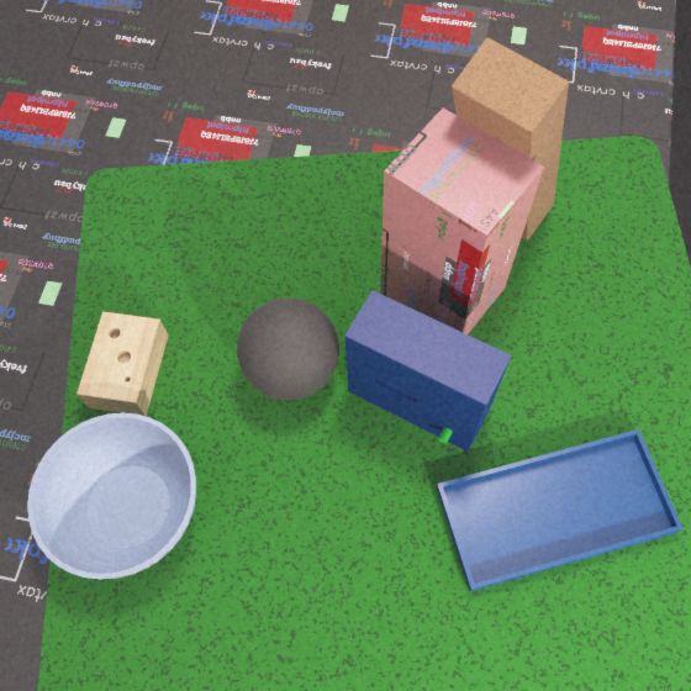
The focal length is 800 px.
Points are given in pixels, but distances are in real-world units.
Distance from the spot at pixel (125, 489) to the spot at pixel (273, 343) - 13.8 centimetres
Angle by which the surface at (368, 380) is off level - 90 deg
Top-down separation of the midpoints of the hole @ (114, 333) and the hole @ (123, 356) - 1.9 centimetres
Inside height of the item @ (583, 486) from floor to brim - 0.8 centimetres
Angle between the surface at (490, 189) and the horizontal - 0 deg
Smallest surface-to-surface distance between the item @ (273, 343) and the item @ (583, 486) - 9.5 centimetres
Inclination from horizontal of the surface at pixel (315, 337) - 37 deg
